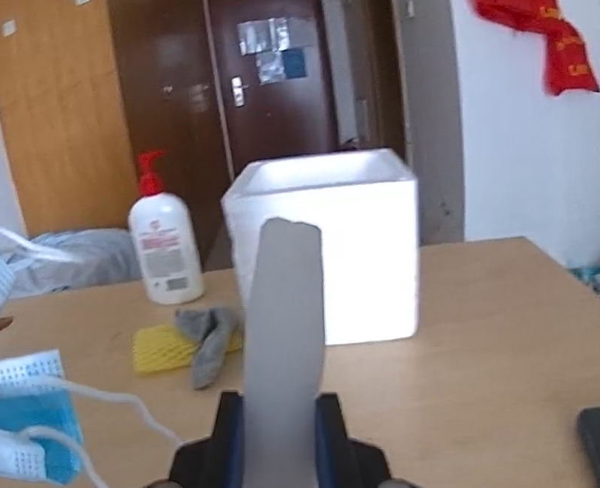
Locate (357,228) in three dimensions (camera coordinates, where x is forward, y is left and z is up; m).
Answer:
(0.398, -0.050, 0.014)

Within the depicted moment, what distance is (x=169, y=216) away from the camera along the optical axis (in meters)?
0.537

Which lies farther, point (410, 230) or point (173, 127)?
point (173, 127)

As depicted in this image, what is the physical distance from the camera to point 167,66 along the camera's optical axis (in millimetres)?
2293

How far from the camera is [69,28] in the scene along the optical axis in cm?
147.8

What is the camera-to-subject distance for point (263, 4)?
367.6cm

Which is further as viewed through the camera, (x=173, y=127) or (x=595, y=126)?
(x=173, y=127)

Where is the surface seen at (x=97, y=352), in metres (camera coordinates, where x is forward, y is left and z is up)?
(0.477, 0.231, -0.121)

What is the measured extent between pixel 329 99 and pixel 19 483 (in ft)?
13.156

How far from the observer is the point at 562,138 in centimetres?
156.8

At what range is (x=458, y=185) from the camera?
169.9 centimetres

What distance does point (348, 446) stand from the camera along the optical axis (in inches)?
3.48

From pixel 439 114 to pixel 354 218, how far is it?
1596 mm

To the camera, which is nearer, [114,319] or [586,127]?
[114,319]

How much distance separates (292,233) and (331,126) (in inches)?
159.88

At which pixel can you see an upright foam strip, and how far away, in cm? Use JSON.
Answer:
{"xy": [283, 369], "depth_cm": 11.5}

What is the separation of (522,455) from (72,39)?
1862mm

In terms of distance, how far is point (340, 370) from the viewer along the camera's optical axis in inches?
15.82
